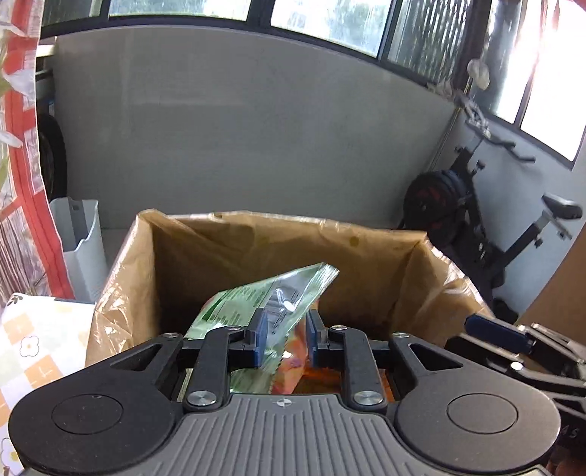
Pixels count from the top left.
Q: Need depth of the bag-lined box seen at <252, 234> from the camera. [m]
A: That's 0.248m.
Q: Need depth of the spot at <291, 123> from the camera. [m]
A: That's 1.289m.
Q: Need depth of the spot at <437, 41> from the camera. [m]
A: That's 1.390m.
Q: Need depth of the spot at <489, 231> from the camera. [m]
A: That's 1.387m.
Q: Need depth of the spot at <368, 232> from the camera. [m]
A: That's 0.280m.
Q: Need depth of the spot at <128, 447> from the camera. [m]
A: That's 0.037m.
